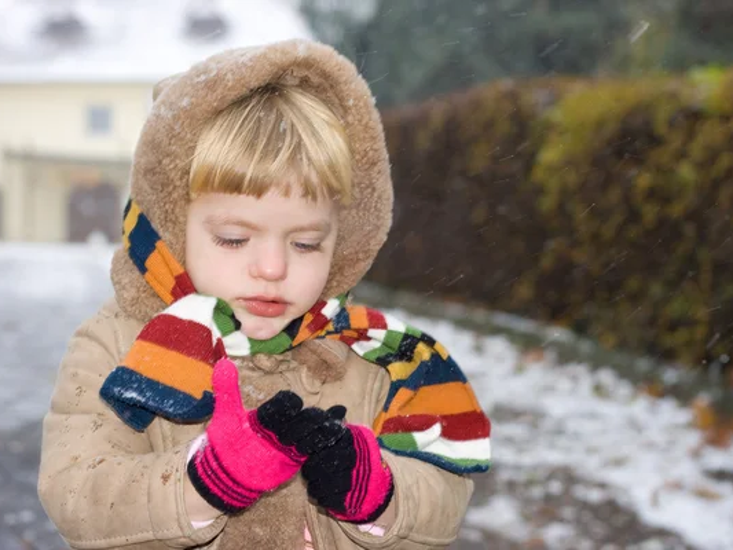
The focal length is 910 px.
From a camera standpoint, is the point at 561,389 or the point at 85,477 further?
the point at 561,389

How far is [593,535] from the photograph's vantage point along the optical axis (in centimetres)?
404

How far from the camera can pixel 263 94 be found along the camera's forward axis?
1861mm

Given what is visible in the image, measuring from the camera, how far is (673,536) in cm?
402

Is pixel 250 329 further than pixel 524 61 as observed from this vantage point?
No

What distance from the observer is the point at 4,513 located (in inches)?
160

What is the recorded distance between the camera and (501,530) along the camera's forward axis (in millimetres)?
4081

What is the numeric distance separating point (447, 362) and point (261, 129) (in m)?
0.65

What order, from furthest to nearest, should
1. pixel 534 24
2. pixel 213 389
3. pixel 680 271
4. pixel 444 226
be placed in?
pixel 534 24 → pixel 444 226 → pixel 680 271 → pixel 213 389

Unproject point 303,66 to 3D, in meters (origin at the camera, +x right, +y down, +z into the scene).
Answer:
(-0.13, -0.43, 1.88)

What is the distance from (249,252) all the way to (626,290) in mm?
6173

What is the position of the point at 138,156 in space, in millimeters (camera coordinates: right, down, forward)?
(-486, -253, 1944)

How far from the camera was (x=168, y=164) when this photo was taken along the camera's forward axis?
1.85 metres

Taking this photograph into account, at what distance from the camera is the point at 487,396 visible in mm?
6638

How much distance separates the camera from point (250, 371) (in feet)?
6.12

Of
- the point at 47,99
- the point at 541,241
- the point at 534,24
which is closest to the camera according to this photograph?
the point at 541,241

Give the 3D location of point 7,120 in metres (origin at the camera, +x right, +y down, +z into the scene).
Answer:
(-11.73, -5.06, 29.80)

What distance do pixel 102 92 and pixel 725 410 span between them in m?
27.7

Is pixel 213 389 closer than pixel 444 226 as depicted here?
Yes

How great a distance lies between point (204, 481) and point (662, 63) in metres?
17.3

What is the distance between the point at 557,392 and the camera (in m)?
6.83

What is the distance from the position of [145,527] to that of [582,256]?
696 centimetres

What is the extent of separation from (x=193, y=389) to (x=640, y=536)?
2.93 m
